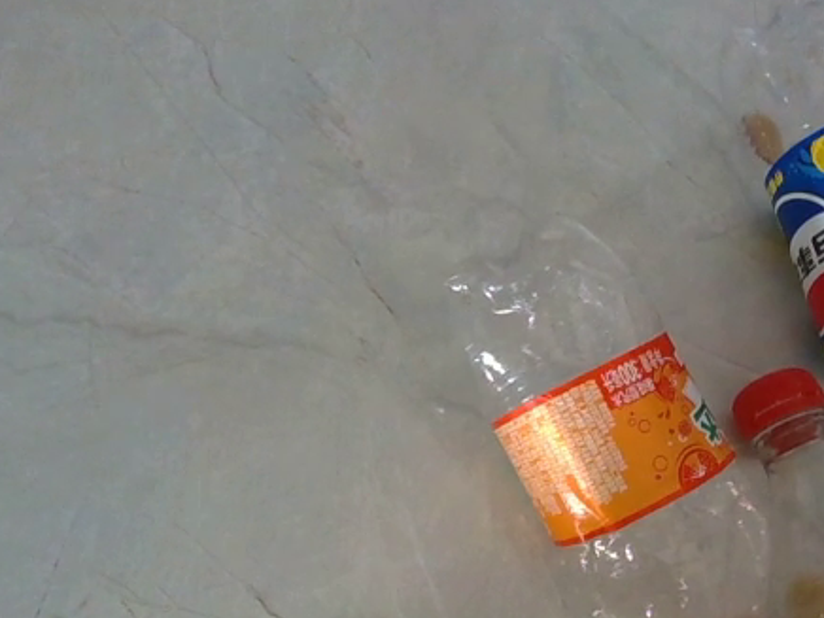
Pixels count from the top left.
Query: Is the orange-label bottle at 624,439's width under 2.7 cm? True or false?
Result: false
